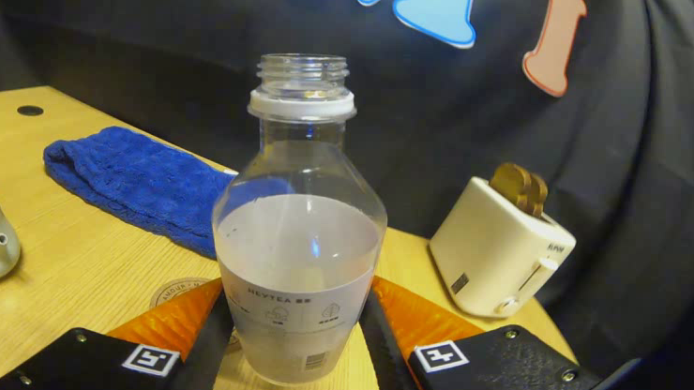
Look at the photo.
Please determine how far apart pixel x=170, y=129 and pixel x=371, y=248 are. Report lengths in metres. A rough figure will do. 0.51 m or so.
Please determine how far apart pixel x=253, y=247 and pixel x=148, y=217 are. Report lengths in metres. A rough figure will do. 0.26 m or so.
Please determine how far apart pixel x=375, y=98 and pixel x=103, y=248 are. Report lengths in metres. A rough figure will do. 0.42 m or so.
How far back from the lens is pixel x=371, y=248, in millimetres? It's roughly 85 mm from the lens.
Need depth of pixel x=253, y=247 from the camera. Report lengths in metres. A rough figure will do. Its depth is about 0.08 m.
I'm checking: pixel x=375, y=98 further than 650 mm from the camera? No.
